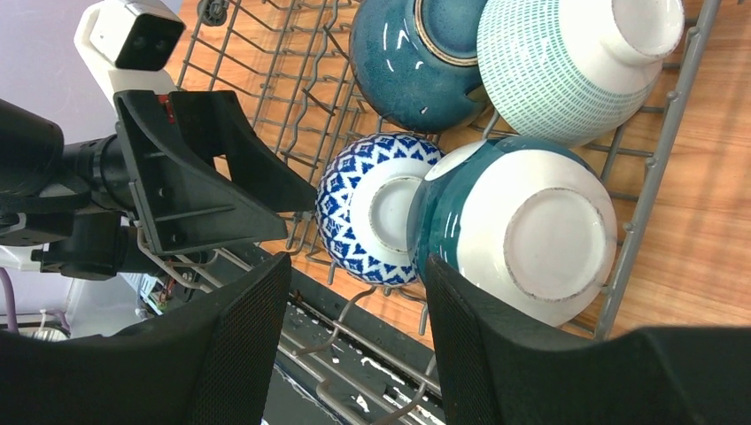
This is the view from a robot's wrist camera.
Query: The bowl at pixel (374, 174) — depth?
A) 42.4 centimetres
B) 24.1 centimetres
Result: B
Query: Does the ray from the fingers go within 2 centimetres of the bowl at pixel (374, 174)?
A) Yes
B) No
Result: B
